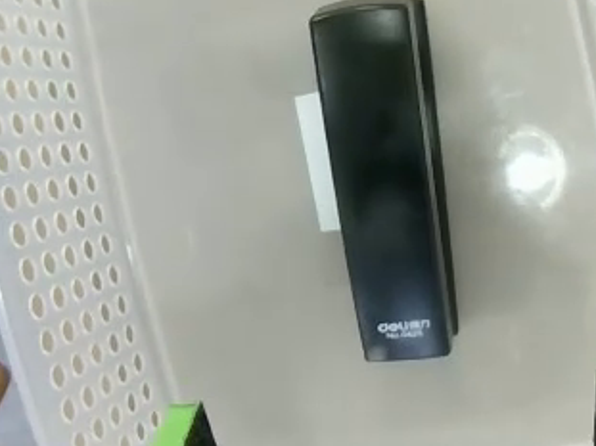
Question: how far between the stapler at pixel 386,203 and the spot at pixel 457,328
Answer in a sentence.
Answer: The distance from the stapler at pixel 386,203 to the spot at pixel 457,328 is 68mm.

Question: What's the 3D distance the spot at pixel 562,182 to the spot at pixel 261,368? Answer in a sentence.
Answer: The segment joining the spot at pixel 562,182 and the spot at pixel 261,368 has a length of 132mm.

Question: distance from camera to the stapler at pixel 386,203? Answer in a sentence.
Answer: Along the camera's viewing axis, the stapler at pixel 386,203 is 200mm out.

Question: The spot at pixel 244,383: more than 200mm from the lens or not?
Answer: Yes.

Question: Which is farther away in this picture, the spot at pixel 426,301 or the spot at pixel 265,223? Answer in a sentence.
Answer: Ranking the spot at pixel 426,301 and the spot at pixel 265,223 by depth, the farther comes out as the spot at pixel 265,223.

